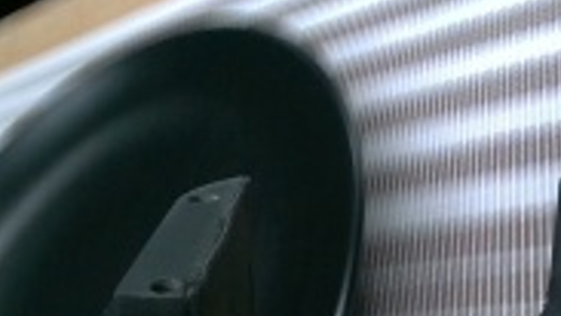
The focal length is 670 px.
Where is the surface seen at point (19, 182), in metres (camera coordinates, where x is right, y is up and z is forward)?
(-0.100, -0.010, 0.268)

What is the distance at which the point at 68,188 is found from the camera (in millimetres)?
262

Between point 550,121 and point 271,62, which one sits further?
point 271,62

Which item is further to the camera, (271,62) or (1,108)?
(1,108)

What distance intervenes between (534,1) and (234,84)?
0.317ft

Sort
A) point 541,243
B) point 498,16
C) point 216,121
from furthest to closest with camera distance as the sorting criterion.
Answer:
point 216,121
point 498,16
point 541,243

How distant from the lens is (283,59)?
19.7 centimetres

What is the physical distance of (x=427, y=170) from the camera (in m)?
0.177

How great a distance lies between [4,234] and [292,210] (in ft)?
0.446

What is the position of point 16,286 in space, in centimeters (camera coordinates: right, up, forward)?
(-9.5, -4.7, 25.1)

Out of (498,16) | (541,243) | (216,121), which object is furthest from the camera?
(216,121)

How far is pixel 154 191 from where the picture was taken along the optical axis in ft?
0.765

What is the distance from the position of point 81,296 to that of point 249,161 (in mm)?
75

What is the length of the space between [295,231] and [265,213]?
2.0 cm

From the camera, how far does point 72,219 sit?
25.4 cm

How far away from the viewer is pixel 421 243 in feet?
0.538

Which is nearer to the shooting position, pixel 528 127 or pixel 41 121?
pixel 528 127

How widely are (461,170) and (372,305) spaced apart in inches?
1.64

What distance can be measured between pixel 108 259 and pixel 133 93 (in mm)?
64

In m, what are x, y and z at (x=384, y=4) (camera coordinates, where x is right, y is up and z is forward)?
(0.036, 0.053, 0.230)

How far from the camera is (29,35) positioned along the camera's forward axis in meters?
0.435

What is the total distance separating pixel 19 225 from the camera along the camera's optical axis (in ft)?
0.866

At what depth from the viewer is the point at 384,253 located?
0.557 feet
